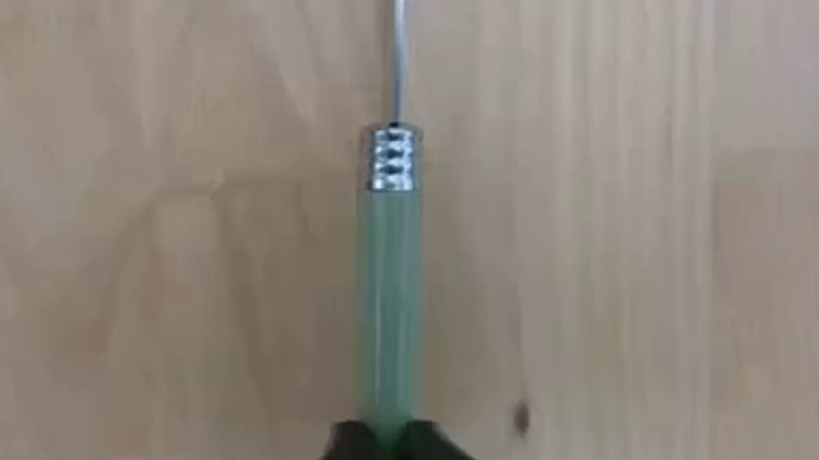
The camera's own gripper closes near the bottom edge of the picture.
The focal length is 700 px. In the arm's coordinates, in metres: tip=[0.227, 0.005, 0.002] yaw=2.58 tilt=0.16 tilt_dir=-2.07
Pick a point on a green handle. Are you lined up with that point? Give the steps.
Green handle: pixel (383, 381)
Spot straight below the gripper: (382, 423)
Error right in the picture ≈ 0.000 m
Error up in the picture ≈ 0.007 m
Picture right, in the arm's axes = (cos(yaw), sin(yaw)) = (cos(2.58), sin(2.58)) = (-0.846, 0.533)
Picture up, in the arm's axes = (-sin(yaw), cos(yaw)) = (-0.533, -0.846)
Move = error right × picture right + error up × picture up = 0.000 × (-0.846, 0.533) + 0.007 × (-0.533, -0.846) = (-0.004, -0.006) m
Goal = tip + move = (0.227, 0.005) + (-0.004, -0.006) = (0.223, -0.001) m
Length of the move = √((-0.004)² + (-0.006)²) = 0.007 m
Lined up (within 0.02 m)? 0.007 < 0.02, so yes
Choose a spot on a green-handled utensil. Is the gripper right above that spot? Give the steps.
Green-handled utensil: pixel (383, 296)
Spot straight below the gripper: (382, 423)
Error right in the picture ≈ -0.001 m
Error up in the picture ≈ 0.022 m
Picture right, in the arm's axes = (cos(yaw), sin(yaw)) = (cos(2.58), sin(2.58)) = (-0.846, 0.533)
Picture up, in the arm's axes = (-sin(yaw), cos(yaw)) = (-0.533, -0.846)
Move = error right × picture right + error up × picture up = -0.001 × (-0.846, 0.533) + 0.022 × (-0.533, -0.846) = (-0.011, -0.019) m
Goal = tip + move = (0.227, 0.005) + (-0.011, -0.019) = (0.216, -0.014) m
Length of the move = √((-0.011)² + (-0.019)²) = 0.022 m
Lined up (within 0.02 m)? 0.022 ≥ 0.02, so no
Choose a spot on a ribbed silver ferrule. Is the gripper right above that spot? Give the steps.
Ribbed silver ferrule: pixel (392, 157)
Spot straight below the gripper: (382, 423)
Error right in the picture ≈ 0.000 m
Error up in the picture ≈ 0.045 m
Picture right, in the arm's axes = (cos(yaw), sin(yaw)) = (cos(2.58), sin(2.58)) = (-0.846, 0.533)
Picture up, in the arm's axes = (-sin(yaw), cos(yaw)) = (-0.533, -0.846)
Move = error right × picture right + error up × picture up = 0.000 × (-0.846, 0.533) + 0.045 × (-0.533, -0.846) = (-0.024, -0.038) m
Goal = tip + move = (0.227, 0.005) + (-0.024, -0.038) = (0.203, -0.033) m
Length of the move = √((-0.024)² + (-0.038)²) = 0.045 m
Lined up (within 0.02 m)? 0.045 ≥ 0.02, so no
